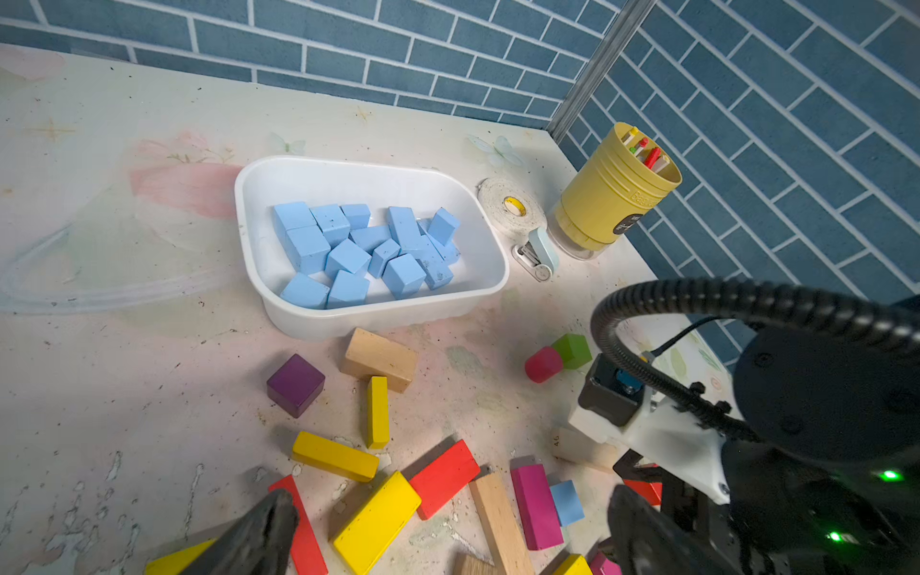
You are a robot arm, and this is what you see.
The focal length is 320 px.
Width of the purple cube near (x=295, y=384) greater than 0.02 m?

Yes

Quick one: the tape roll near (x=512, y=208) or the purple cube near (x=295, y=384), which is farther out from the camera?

The tape roll

